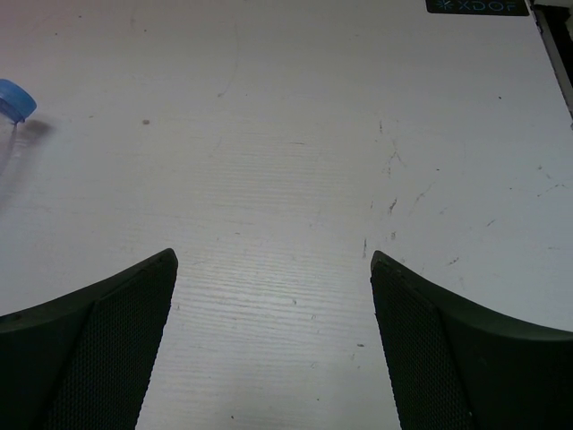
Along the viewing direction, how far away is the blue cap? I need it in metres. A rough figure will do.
0.29
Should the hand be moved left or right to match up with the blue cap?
left
